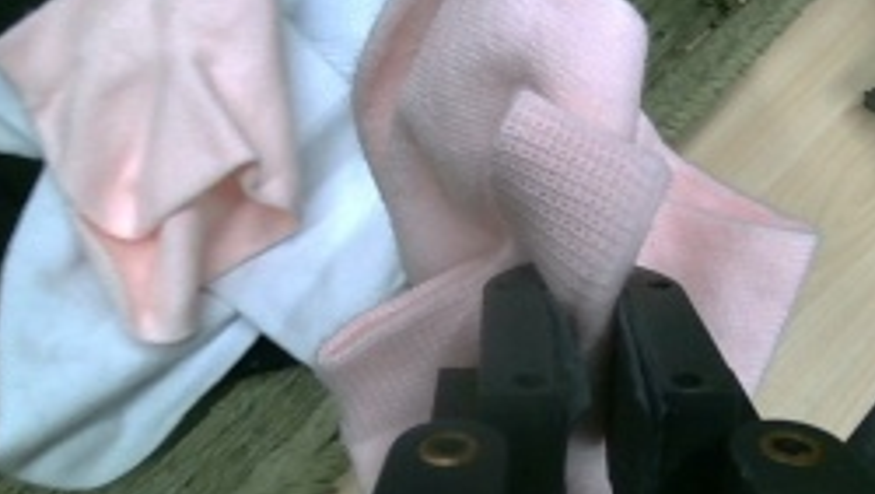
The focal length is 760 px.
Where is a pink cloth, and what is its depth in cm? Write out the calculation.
Pixel: (141, 61)
Edges: (50, 171), (280, 52)
Size in the image = √((280 - 50)² + (171 - 52)²) = 259 px
True size ≈ 7.2 cm
Distance = focal length · true size / size in the image = 760 · 7.2 / 259 = 21.1 cm
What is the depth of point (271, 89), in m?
0.223
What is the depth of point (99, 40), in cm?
21.2
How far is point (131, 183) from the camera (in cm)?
20.0
